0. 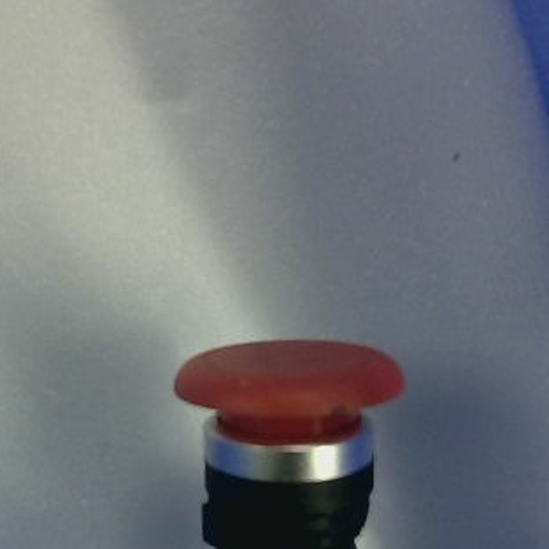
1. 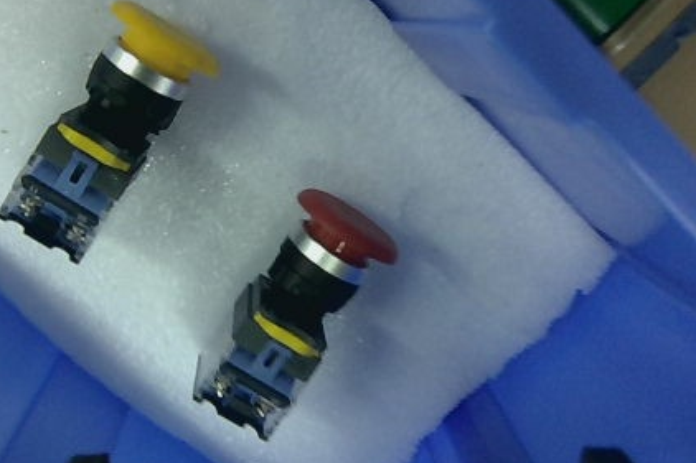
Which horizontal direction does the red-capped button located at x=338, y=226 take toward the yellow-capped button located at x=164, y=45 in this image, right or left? Left
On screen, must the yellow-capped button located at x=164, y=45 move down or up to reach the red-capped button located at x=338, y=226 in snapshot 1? Down
